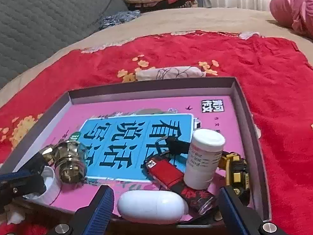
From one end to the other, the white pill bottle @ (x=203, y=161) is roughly 52 mm.
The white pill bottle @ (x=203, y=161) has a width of 26 mm.
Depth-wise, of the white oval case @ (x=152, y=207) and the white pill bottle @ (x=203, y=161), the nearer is the white oval case.
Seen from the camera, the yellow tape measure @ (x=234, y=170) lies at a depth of 134 mm.
